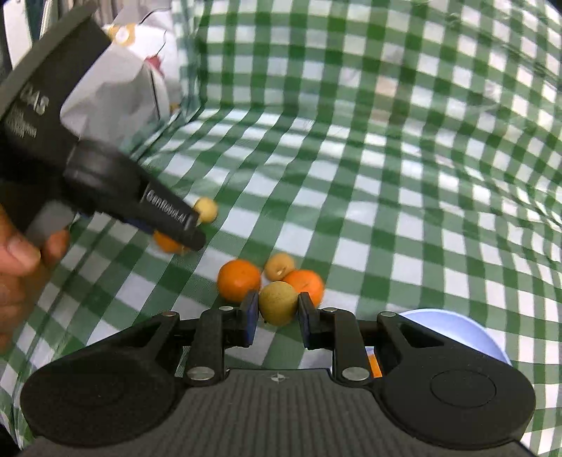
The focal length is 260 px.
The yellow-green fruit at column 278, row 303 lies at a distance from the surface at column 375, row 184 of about 0.247 m.
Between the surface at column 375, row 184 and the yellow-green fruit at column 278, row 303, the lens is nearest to the yellow-green fruit at column 278, row 303.
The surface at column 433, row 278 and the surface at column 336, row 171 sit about 0.182 m from each other.
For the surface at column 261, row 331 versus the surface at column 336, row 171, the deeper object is the surface at column 336, row 171.
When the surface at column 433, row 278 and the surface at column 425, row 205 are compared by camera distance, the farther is the surface at column 425, row 205.
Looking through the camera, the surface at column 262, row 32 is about 0.341 m away.
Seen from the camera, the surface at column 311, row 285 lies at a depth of 0.211 m.
